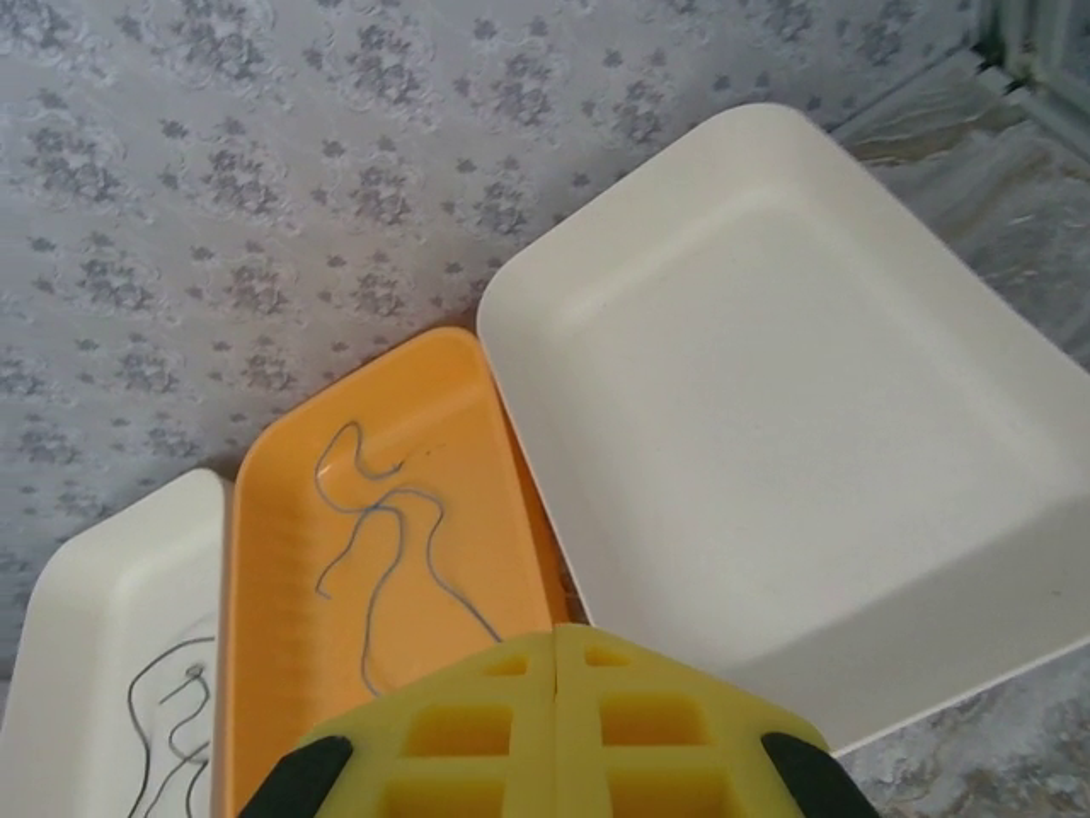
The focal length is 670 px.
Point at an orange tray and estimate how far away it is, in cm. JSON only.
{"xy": [406, 447], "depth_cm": 55.7}
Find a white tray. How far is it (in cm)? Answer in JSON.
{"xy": [808, 452], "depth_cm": 40.2}
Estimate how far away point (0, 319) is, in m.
0.43
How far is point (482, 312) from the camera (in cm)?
47.8
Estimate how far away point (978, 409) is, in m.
0.37
